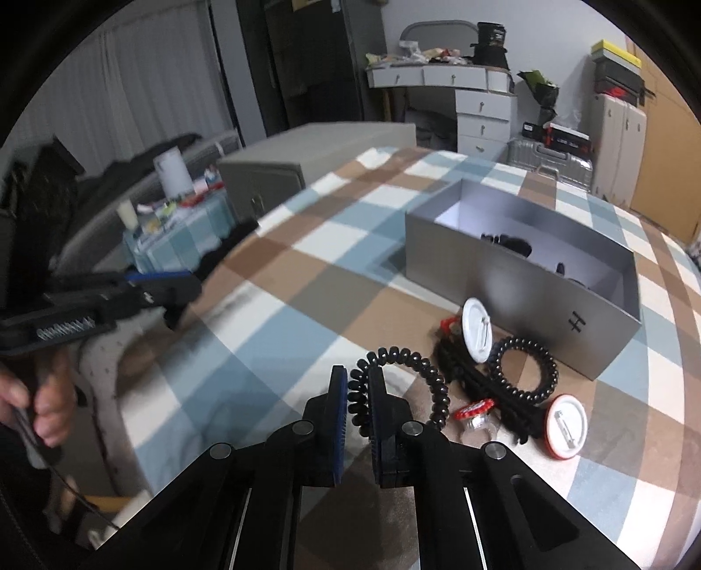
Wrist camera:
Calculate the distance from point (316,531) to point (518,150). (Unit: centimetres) 151.6 cm
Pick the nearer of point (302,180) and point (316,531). point (316,531)
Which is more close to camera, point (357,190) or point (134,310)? point (134,310)
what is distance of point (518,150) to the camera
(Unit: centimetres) 101.6 cm
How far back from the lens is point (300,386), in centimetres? 17.2 cm
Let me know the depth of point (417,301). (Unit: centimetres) 21.2 cm
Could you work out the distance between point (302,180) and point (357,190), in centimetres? 10.4 cm
